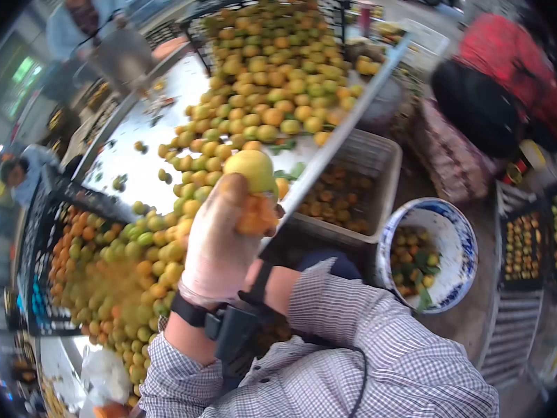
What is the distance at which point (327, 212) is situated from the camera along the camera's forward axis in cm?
83.1

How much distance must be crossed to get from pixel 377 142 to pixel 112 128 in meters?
1.160

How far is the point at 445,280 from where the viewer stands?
1.690 feet

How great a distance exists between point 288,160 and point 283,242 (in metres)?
0.345

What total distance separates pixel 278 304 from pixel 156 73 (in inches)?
44.43

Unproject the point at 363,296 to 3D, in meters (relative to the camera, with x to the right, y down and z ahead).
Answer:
(0.126, 0.128, 0.279)

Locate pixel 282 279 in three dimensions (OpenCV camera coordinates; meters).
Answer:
(0.006, 0.109, 0.318)

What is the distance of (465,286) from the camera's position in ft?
1.280

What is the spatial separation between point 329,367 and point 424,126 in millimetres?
845

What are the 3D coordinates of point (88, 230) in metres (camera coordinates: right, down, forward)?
(-0.597, 0.062, 0.471)

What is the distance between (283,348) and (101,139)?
3.794 ft

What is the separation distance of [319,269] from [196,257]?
0.184m

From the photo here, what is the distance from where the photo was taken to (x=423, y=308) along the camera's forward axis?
0.399 m

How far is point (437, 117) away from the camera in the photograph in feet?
1.907

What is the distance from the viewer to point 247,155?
7.50 inches

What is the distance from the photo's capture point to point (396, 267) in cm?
66.3

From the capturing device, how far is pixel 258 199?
20.2 centimetres

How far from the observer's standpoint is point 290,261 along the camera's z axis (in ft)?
2.514
